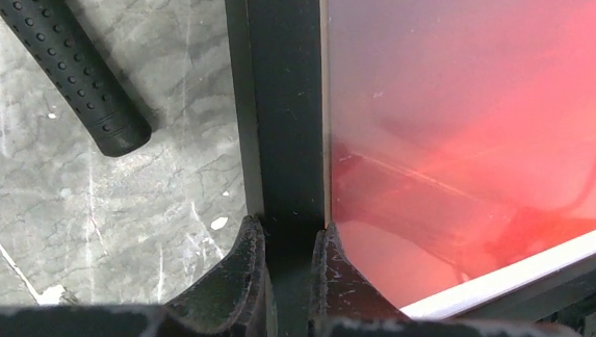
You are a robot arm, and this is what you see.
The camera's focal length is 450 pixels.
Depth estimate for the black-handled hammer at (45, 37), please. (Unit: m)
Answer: 0.148 m
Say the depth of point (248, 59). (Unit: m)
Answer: 0.104 m
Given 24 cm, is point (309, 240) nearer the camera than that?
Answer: Yes
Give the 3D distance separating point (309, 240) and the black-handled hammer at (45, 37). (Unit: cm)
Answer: 10.7 cm
